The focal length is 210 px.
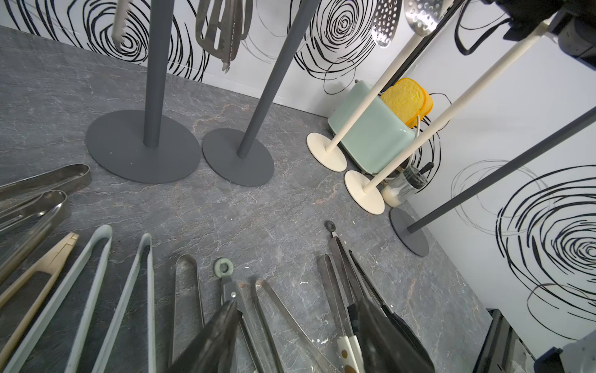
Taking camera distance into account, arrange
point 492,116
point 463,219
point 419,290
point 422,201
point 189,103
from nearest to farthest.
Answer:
1. point 189,103
2. point 419,290
3. point 492,116
4. point 463,219
5. point 422,201

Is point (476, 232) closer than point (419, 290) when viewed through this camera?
No

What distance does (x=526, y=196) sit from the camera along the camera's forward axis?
534 millimetres

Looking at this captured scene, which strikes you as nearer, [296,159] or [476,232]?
[296,159]

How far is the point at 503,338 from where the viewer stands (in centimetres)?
50.8

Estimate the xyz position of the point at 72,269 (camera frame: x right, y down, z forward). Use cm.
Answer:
(-19.4, 6.5, 18.0)

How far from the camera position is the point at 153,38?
0.217 metres

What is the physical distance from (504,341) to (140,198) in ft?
2.664

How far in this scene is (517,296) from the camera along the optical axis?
21.76 inches

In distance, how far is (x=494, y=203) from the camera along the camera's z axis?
0.580m

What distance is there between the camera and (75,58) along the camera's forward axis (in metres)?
0.337

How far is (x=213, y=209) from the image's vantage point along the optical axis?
309mm

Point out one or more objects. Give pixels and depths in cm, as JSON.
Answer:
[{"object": "green toaster", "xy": [371, 136], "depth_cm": 58.2}]

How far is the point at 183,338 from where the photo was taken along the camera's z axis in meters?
0.207

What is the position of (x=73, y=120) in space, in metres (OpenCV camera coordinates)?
(-0.297, -0.085, 0.277)

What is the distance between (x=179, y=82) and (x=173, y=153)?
0.666 ft

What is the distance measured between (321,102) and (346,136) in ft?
0.625

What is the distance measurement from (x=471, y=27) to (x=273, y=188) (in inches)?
29.32
